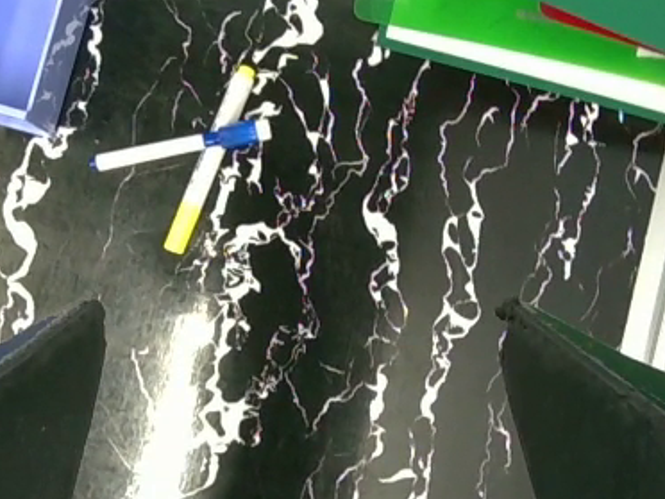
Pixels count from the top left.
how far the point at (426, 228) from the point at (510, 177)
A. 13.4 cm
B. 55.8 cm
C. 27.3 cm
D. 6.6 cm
D. 6.6 cm

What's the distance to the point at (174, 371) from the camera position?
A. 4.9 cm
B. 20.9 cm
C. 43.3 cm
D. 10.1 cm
C. 43.3 cm

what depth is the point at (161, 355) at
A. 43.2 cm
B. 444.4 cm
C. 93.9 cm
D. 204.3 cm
A. 43.2 cm

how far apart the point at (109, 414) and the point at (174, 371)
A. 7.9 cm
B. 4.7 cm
B. 4.7 cm

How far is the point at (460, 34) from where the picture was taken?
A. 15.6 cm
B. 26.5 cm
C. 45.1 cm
C. 45.1 cm

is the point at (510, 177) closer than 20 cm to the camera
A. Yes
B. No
B. No

